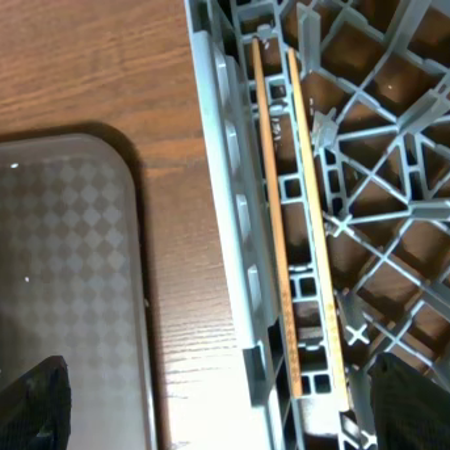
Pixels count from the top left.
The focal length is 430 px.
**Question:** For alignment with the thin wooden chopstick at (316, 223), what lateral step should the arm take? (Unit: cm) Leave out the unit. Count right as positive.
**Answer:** 6

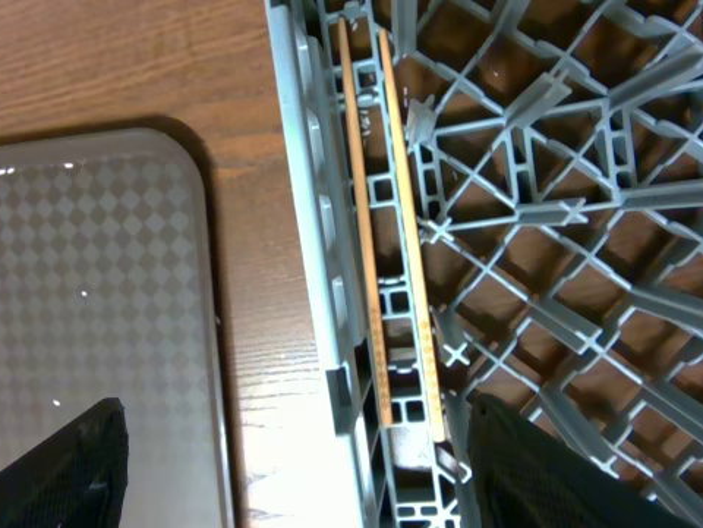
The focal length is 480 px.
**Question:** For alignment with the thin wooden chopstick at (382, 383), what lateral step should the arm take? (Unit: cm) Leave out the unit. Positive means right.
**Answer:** 5

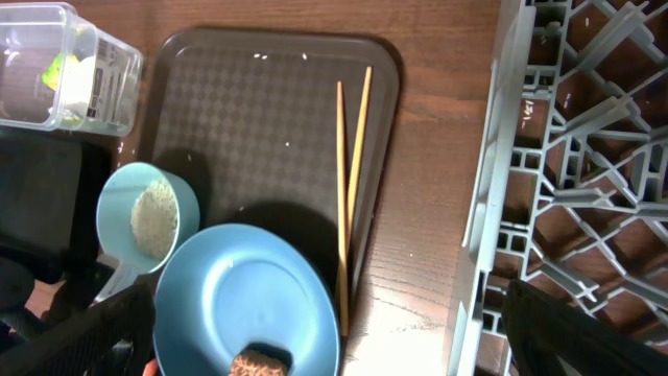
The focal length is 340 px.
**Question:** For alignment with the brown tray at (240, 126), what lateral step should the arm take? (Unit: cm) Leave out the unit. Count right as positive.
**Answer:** -10

